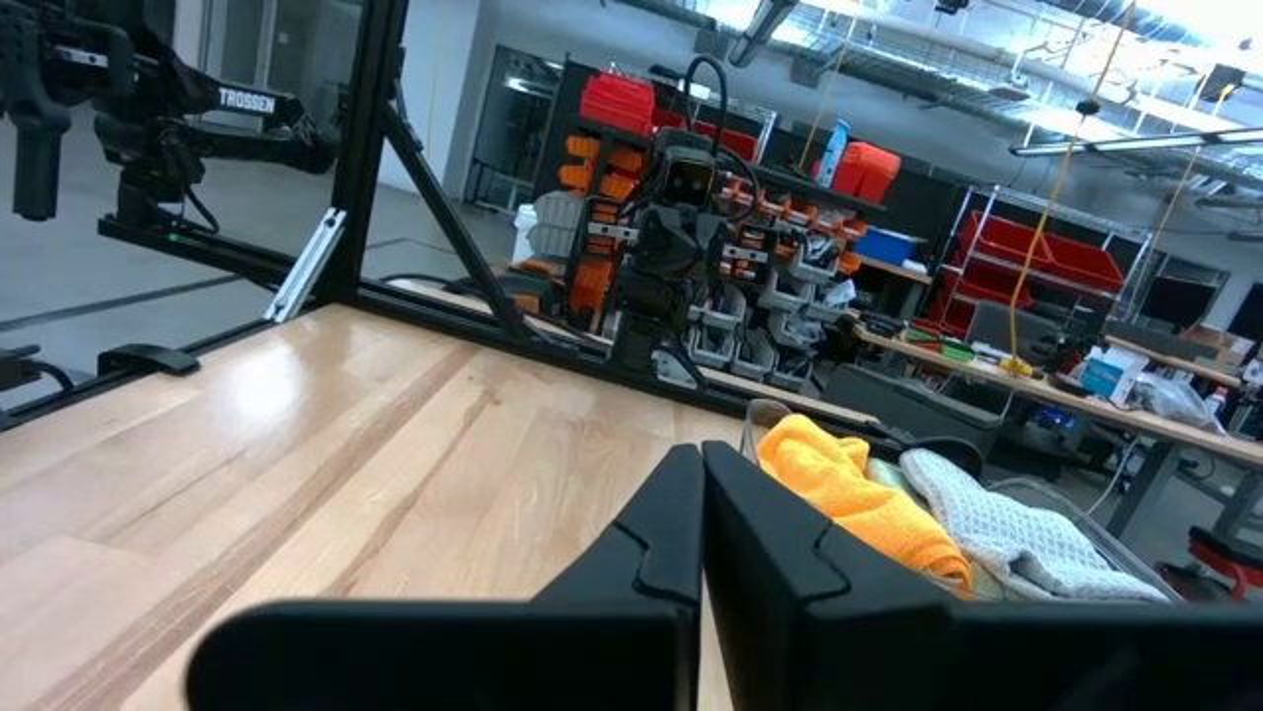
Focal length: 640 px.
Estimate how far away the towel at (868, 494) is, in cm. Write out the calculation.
Actual size ≈ 15.8 cm
Edges: (775, 427), (970, 569)
Size in pixels = √((970 - 775)² + (569 - 427)²) = 241 px
Distance = focal length · actual size / size in pixels = 640 · 15.8 / 241 = 42.0 cm
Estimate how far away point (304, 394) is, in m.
0.518
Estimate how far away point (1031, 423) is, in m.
2.926
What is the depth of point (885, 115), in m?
4.868
